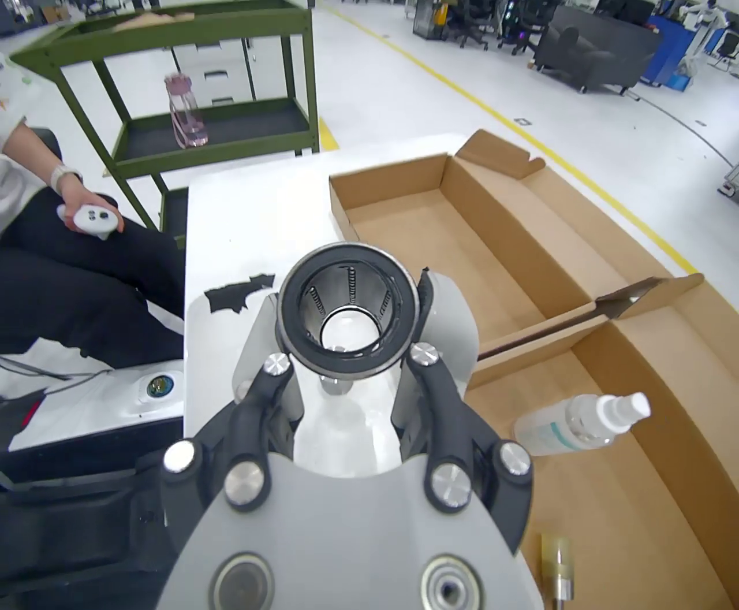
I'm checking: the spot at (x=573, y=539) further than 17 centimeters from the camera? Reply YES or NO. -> YES.
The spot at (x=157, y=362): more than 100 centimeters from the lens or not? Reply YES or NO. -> NO.
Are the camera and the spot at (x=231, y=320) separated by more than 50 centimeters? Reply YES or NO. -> NO.
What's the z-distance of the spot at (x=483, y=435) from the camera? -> 7.4 centimeters.
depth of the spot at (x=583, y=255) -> 39.2 centimeters.
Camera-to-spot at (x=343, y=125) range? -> 197.3 centimeters.
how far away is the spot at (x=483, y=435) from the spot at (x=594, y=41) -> 385.8 centimeters.
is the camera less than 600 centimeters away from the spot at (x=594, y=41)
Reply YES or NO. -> YES.
